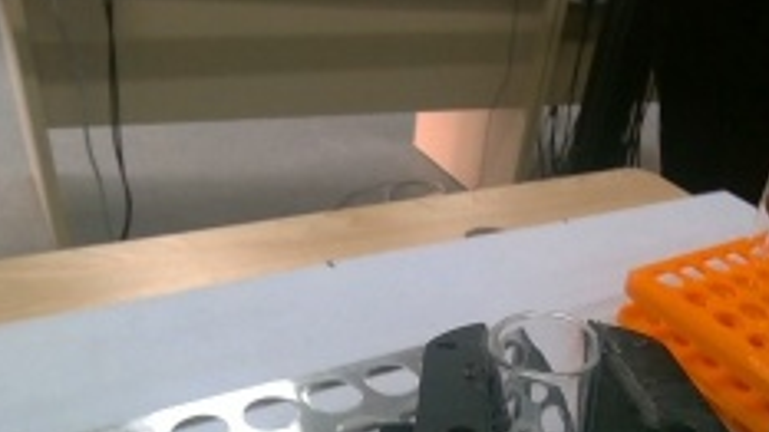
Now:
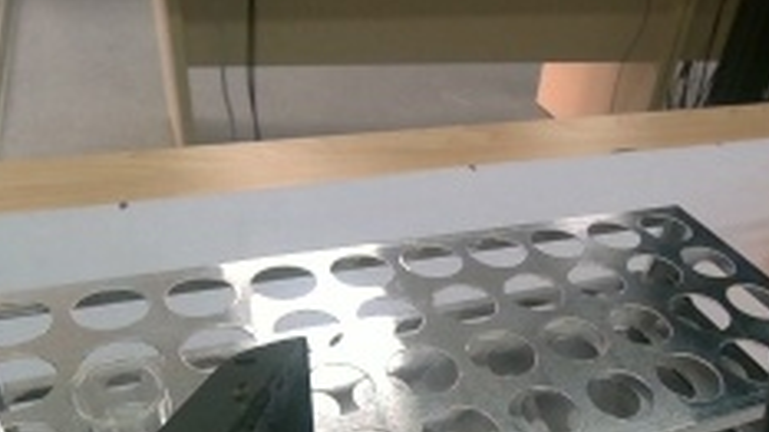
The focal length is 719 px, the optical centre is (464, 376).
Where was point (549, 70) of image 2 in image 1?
[422, 117]
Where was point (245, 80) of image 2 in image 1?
[111, 139]
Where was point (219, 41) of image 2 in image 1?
[80, 102]
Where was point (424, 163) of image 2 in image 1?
[284, 256]
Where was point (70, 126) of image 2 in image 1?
out of view
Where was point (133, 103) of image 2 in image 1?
out of view
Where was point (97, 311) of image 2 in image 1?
out of view
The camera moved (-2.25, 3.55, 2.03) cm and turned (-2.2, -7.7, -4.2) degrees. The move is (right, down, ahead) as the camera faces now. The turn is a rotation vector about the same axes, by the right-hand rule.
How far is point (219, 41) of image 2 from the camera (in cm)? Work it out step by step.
Match in image 1: (80, 102)
Lens distortion: small
Corrected for the turn = (80, 102) rotated by (2.2, 7.7, 4.2) degrees = (212, 64)
Parallax in y = 64 - 41 = 23 px
Pixels from centre = 64 - 376 = -312 px
Depth = (focal length * move down - pixels from centre * move ahead) / parallax = (719 * 3.55 - (-312) * 2.03) / 23 = (2552.45 - (-633.36)) / 23 = 3185.81 / 23 = 138.5 cm
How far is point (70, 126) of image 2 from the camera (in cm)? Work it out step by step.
Match in image 1: out of view, so can't triangulate
Depth ~ 189.1 cm
